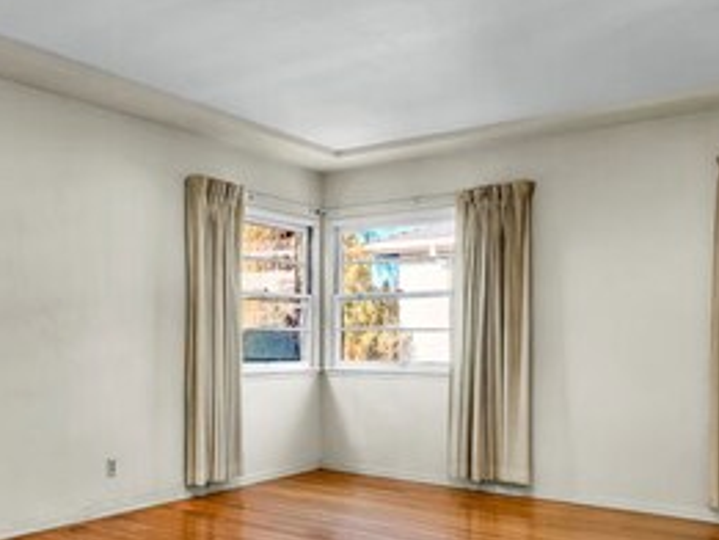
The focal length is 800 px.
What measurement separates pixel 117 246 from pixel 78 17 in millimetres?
1774

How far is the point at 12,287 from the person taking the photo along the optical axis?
14.7ft

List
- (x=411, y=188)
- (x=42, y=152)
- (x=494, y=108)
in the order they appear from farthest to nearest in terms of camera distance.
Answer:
(x=411, y=188)
(x=494, y=108)
(x=42, y=152)

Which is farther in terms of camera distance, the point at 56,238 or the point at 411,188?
the point at 411,188

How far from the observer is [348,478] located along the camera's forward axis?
680 centimetres

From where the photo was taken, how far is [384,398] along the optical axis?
6.98 m

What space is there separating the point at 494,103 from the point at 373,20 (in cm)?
176

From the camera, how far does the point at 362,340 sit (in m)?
7.30

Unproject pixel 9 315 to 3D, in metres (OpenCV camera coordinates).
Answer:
(-2.07, 0.26, 4.45)

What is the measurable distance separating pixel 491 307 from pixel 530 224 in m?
0.67

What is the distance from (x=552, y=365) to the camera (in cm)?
631

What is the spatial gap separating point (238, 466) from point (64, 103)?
295cm

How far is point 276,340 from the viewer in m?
6.93

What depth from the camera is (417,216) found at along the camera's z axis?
705 centimetres

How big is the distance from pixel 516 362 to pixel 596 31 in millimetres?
2587

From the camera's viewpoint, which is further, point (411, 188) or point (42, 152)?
point (411, 188)

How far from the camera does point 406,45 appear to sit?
452 cm

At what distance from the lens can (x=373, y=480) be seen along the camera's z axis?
22.0ft

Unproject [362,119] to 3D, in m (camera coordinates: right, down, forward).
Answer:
(-0.03, -1.04, 5.94)

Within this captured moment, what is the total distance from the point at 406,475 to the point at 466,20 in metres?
3.87

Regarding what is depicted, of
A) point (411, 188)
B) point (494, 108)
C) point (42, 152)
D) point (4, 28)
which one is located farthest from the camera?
point (411, 188)

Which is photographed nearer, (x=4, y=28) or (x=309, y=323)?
(x=4, y=28)

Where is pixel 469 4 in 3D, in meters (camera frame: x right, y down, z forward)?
(0.46, -1.20, 4.03)
